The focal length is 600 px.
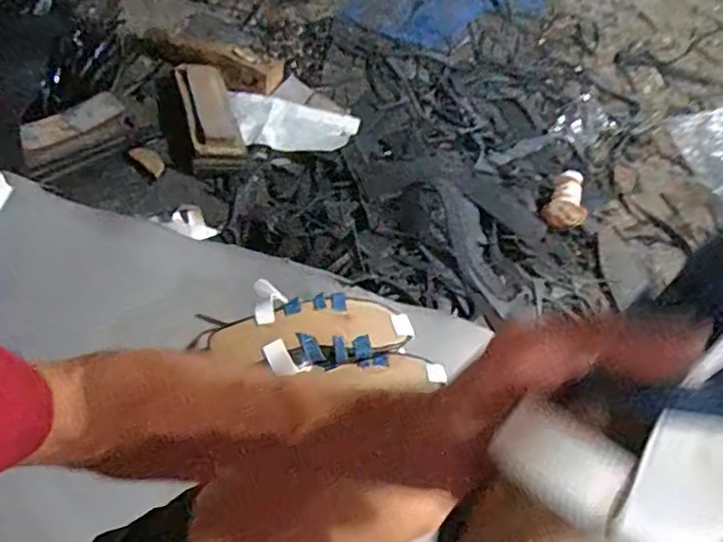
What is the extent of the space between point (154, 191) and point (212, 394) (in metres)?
0.691

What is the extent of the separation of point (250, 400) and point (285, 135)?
2.816 ft

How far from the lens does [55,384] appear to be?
0.355m

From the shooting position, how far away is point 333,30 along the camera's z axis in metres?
1.305

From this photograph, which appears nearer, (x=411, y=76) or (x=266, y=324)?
(x=266, y=324)

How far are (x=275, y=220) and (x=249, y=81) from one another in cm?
34.9

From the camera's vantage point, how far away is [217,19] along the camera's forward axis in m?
1.287

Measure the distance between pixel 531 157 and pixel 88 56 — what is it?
0.866m

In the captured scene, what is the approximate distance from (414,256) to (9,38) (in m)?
0.851

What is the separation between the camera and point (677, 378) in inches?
8.27

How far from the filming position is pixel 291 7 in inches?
51.80

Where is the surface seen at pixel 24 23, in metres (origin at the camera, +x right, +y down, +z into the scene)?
(-0.610, -0.445, 1.131)

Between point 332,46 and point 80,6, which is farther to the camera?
point 332,46

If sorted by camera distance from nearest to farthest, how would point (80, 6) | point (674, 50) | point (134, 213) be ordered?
1. point (134, 213)
2. point (80, 6)
3. point (674, 50)

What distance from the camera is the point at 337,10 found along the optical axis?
134.0cm

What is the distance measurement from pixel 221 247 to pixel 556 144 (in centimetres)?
70.1

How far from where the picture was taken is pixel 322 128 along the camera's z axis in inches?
44.76

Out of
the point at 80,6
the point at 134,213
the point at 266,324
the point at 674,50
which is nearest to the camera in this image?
the point at 266,324

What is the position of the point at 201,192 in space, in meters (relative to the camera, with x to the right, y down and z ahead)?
(-0.260, -0.125, 0.997)

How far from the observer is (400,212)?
992 millimetres

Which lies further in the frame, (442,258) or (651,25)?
(651,25)

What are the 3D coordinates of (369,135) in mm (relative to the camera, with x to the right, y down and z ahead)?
(15, -247, 1129)

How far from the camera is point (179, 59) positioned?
1.177 m
